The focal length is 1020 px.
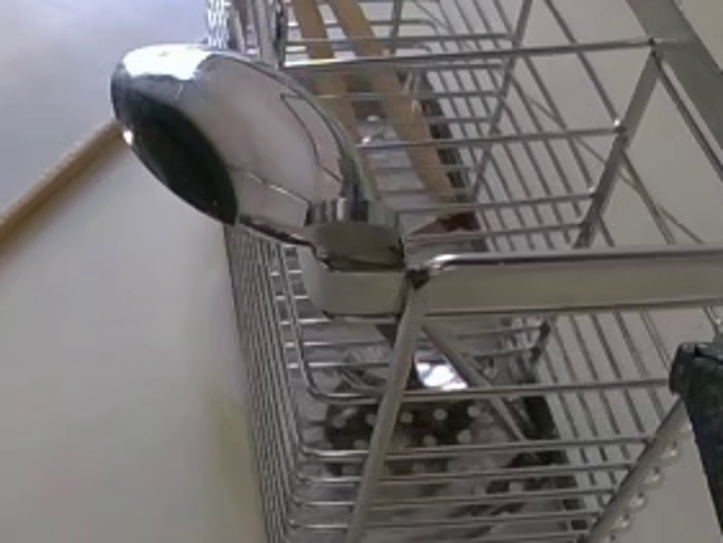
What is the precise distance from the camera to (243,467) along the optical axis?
292 millimetres

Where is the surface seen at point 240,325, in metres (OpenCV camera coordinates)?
(-0.039, 0.017, 0.324)

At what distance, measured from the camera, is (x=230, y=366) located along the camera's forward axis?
31.7 centimetres

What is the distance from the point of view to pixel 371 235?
154 millimetres

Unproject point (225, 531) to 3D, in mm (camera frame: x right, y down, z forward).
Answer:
(-37, 72, 276)

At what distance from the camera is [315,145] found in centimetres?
16.4

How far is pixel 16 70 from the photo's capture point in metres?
0.407

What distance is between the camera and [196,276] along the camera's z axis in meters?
0.340

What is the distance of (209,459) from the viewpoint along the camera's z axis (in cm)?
29.1

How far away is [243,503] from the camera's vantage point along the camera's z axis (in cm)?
28.3

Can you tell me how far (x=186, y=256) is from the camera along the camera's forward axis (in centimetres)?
34.6

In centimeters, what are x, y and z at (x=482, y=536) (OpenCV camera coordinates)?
(2.8, 6.3, 24.8)
